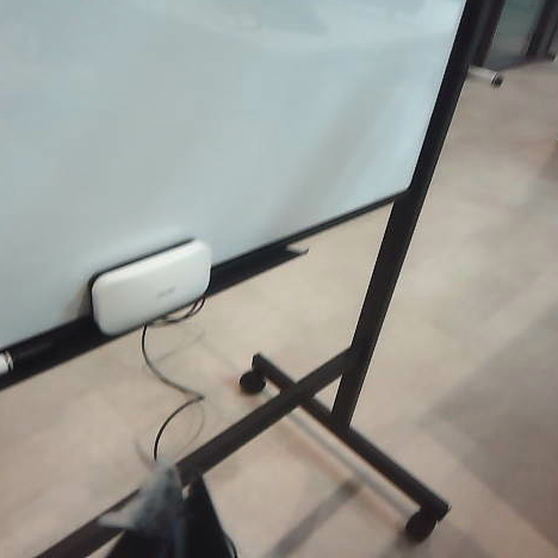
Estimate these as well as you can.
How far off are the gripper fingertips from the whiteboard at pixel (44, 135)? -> It's 13.8 in.
